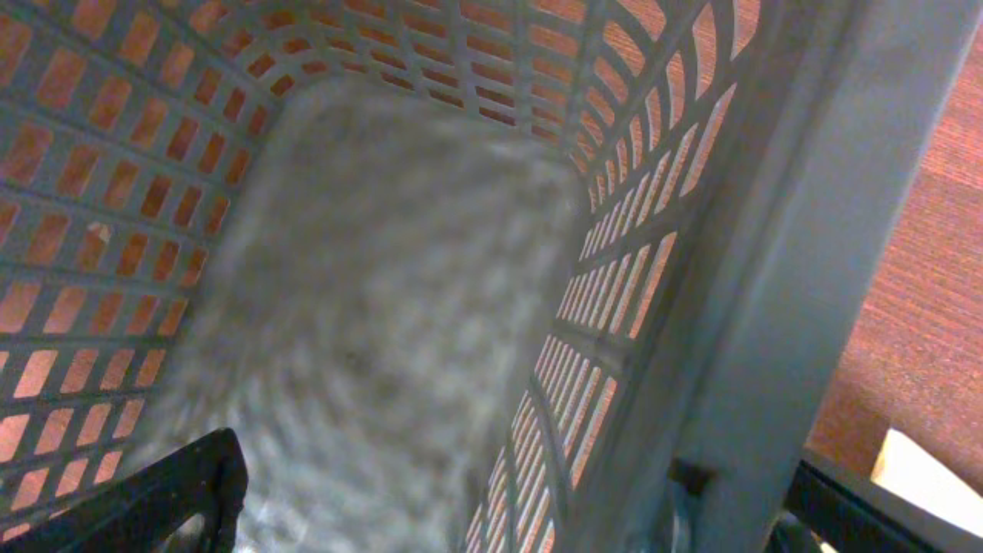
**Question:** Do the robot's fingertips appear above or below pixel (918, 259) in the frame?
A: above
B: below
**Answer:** B: below

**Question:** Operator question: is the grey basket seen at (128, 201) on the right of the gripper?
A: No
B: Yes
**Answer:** A: No

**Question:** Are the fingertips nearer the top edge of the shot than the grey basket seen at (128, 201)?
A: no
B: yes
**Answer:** A: no

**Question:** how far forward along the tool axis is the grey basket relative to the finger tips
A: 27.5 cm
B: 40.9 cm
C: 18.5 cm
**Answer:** C: 18.5 cm

